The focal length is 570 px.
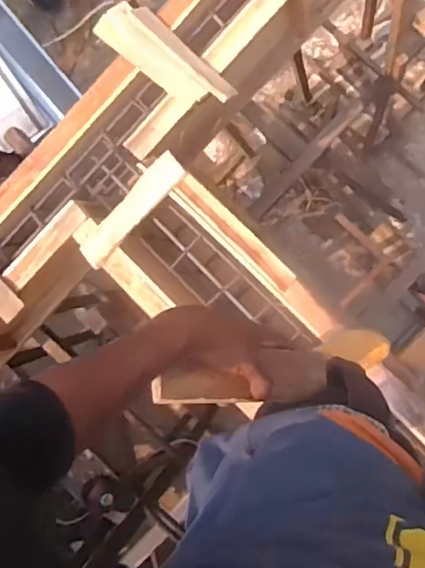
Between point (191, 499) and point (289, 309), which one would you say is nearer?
point (191, 499)

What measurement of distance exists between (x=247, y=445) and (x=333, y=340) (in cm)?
88.5

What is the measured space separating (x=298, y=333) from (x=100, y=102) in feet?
2.56

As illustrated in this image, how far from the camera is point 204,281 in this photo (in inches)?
61.36

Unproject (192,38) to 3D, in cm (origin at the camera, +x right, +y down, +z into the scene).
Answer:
(-5.1, -62.2, 140.6)

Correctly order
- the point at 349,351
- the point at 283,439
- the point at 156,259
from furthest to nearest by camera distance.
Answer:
the point at 156,259 > the point at 349,351 > the point at 283,439

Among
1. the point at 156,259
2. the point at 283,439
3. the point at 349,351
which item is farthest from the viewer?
the point at 156,259

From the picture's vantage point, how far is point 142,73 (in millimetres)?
1421

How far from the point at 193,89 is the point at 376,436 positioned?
1064mm

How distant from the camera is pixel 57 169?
4.940ft

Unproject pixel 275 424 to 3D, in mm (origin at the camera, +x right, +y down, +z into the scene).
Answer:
(57, 127, 532)

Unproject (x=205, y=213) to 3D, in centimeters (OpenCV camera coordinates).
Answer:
(-1.9, -18.0, 145.9)

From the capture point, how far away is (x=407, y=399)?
4.522ft

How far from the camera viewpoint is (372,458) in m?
0.52

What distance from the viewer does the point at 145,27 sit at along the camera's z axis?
4.545 ft

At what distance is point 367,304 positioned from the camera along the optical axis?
2066 mm

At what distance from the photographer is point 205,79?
53.70 inches

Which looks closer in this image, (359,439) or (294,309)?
(359,439)

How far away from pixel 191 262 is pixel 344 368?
0.67 meters

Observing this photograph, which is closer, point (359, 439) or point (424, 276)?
point (359, 439)

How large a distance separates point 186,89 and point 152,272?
1.558ft

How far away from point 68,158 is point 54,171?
0.05 m

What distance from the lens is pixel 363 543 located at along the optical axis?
36.2 centimetres
